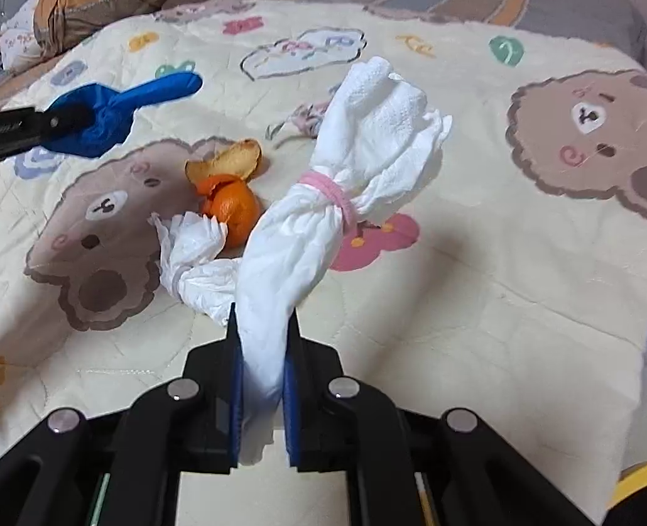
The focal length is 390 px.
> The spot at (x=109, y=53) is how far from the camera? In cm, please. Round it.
I'd say 52 cm.
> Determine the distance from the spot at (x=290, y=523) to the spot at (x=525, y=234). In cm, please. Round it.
About 23 cm.
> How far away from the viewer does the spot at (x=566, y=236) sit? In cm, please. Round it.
Its depth is about 24 cm.
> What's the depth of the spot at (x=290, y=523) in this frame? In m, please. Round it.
That's 0.16 m.
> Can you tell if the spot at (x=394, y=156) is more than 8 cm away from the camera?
Yes.
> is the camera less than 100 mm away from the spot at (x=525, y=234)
No.
